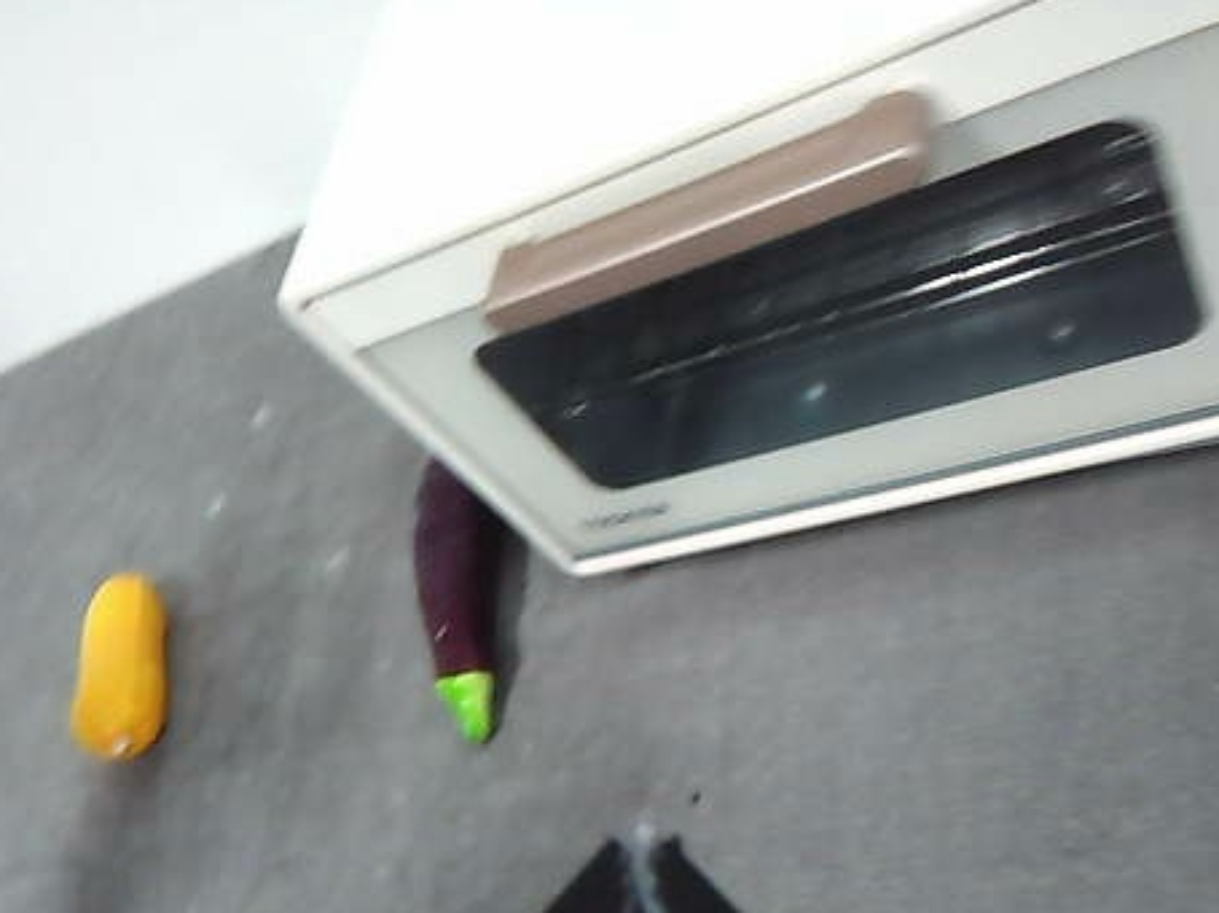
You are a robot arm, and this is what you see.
What depth would a depth sensor at the camera report for the beige handle at (857,159) (cm)?
Answer: 29.5 cm
How long would the beige handle at (857,159) be if I held it up to a ruler (cm)?
Answer: 13.0 cm
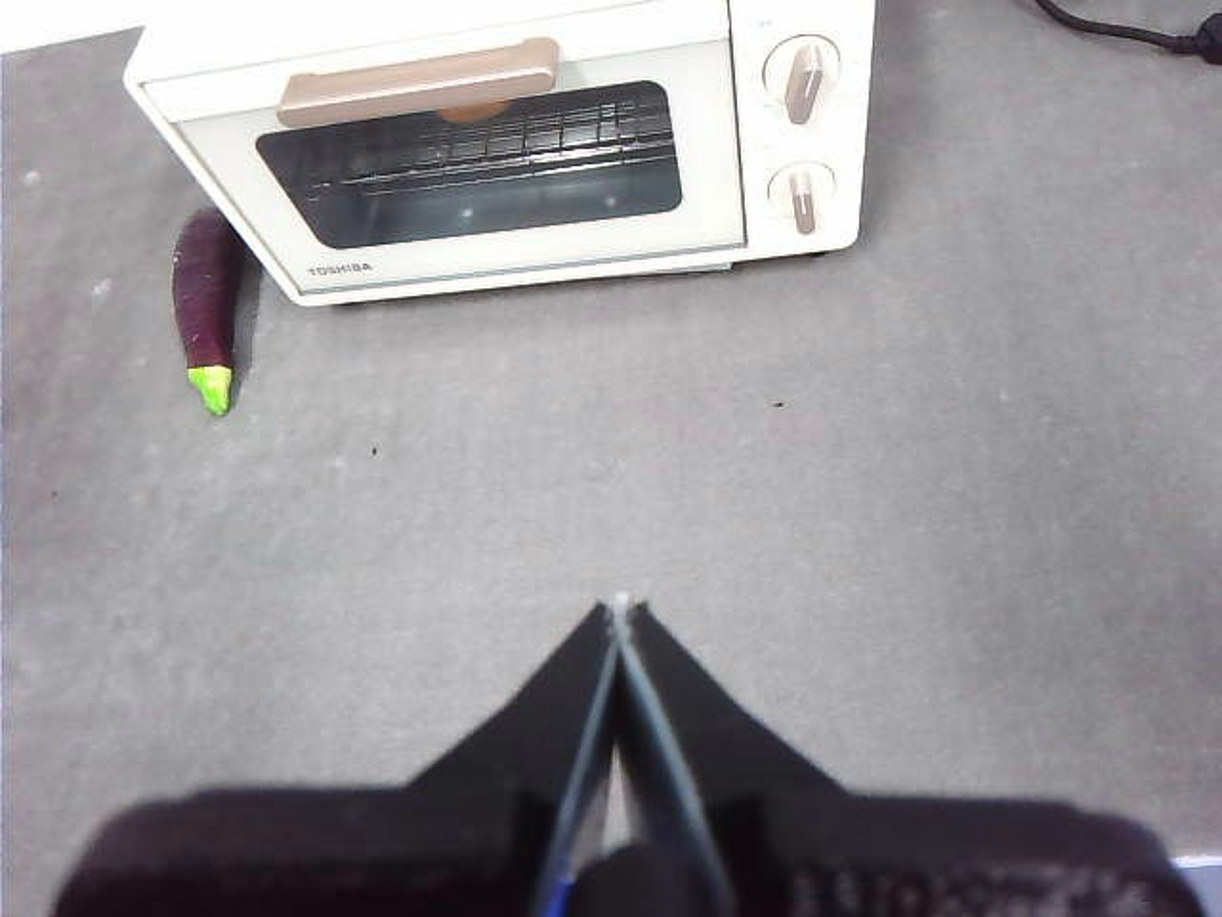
What depth would a depth sensor at the camera report for the beige handle at (493,75) (cm)?
Answer: 38.9 cm
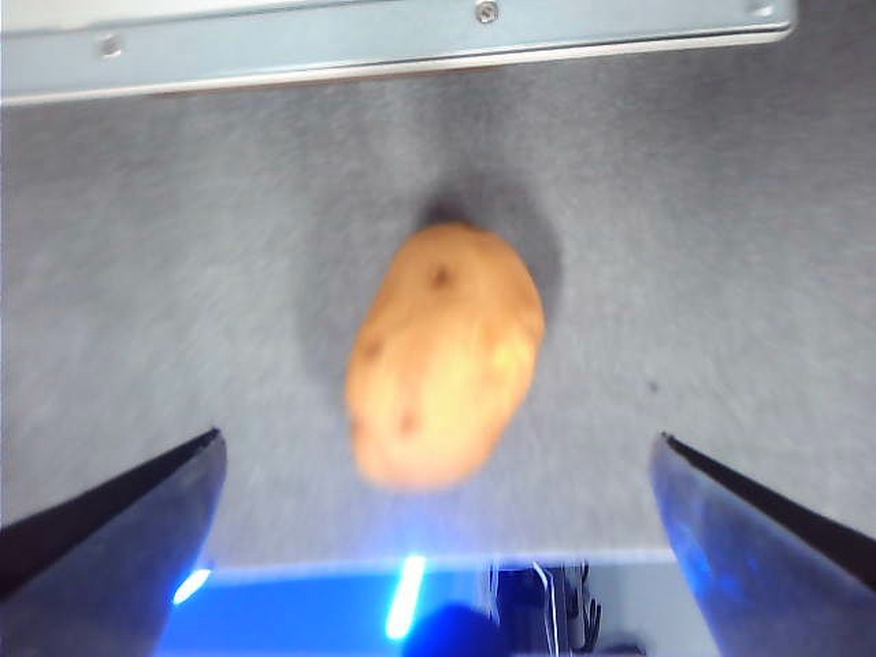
What depth would a depth sensor at the camera report for the potato at (448,341) (cm)?
Answer: 19.4 cm
